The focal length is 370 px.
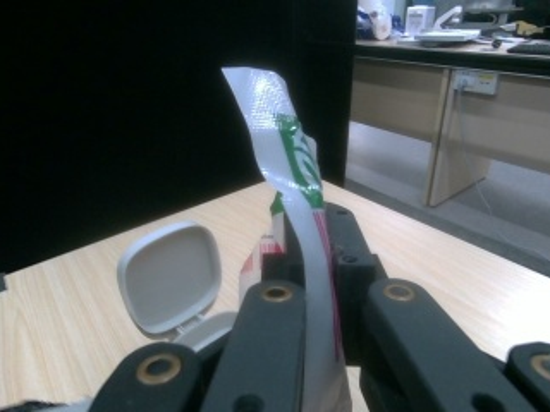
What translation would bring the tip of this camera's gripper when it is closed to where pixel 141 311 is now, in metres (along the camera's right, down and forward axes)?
(-0.102, 0.067, 0.147)

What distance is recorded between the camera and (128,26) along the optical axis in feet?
2.852

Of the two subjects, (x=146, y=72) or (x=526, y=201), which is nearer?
(x=146, y=72)

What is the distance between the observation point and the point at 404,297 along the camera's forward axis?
6.8 cm

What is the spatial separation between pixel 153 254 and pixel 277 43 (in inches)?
39.02

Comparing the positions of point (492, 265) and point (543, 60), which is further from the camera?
point (543, 60)

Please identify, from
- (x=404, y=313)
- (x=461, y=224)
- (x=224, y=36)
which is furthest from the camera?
(x=461, y=224)

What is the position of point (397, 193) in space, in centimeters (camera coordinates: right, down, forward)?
(65.9, -6.9, 199.5)

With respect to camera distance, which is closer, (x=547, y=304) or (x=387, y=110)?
(x=547, y=304)

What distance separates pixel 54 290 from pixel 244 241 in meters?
0.260

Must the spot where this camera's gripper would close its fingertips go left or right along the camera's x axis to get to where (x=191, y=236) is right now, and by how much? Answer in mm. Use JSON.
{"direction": "left", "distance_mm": 70}

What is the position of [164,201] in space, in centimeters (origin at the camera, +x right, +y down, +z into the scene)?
(-31.8, -1.2, 107.8)

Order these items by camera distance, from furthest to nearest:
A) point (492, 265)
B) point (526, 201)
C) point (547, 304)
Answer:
point (526, 201) → point (492, 265) → point (547, 304)

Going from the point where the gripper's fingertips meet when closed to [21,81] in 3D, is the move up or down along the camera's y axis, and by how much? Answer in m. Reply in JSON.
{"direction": "up", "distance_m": 0.274}

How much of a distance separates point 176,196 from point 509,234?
4.687 feet

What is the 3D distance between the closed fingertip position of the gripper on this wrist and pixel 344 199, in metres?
0.560

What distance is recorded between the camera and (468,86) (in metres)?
1.474

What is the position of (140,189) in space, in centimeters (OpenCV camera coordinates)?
(-36.9, -4.5, 102.8)

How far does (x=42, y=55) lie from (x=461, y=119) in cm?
149.9

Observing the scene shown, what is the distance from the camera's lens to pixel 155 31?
0.903 meters

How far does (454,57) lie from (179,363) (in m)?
1.634

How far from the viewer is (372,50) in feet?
5.547

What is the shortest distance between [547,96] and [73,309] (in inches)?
61.03

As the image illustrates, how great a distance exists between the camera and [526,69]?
1230 mm

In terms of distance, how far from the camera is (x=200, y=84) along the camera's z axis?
100.8 centimetres

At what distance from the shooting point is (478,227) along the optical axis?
1.677 m

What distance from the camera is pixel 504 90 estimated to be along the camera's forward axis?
1388mm
